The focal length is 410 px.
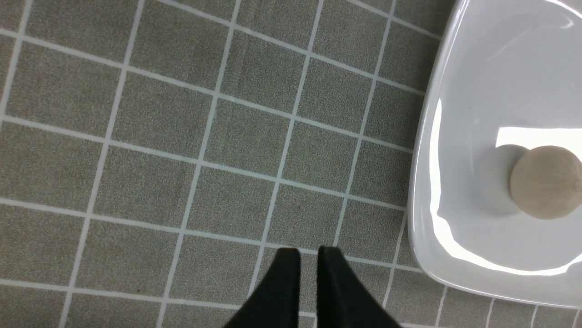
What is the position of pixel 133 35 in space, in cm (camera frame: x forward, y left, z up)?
(21.5, 8.3, 6.9)

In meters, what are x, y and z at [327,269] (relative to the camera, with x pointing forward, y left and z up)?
(0.101, -0.008, -0.025)

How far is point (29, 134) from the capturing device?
0.202m

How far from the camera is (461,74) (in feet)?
0.922

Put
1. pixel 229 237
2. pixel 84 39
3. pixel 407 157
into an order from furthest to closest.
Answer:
pixel 407 157 > pixel 229 237 > pixel 84 39

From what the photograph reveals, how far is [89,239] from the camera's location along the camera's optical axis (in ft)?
0.705

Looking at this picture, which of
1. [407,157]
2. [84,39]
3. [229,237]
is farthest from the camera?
[407,157]

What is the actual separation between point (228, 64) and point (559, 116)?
0.255 meters

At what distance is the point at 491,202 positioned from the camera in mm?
299

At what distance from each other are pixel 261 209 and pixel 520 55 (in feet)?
0.717

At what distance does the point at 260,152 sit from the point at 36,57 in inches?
4.81

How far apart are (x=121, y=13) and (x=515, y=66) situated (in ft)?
0.860

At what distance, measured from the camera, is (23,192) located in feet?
0.666

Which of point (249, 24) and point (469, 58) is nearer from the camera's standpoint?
point (249, 24)

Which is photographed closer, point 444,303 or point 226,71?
point 226,71

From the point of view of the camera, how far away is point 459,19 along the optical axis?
0.856ft

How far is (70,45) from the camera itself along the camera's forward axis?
205 millimetres

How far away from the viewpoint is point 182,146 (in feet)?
0.745

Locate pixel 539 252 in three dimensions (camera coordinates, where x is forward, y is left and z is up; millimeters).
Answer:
(319, -190, -64)

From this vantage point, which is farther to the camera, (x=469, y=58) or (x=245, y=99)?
(x=469, y=58)

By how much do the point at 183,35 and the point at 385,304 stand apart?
8.39 inches

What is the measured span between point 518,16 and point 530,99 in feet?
0.197

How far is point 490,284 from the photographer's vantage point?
29.5cm
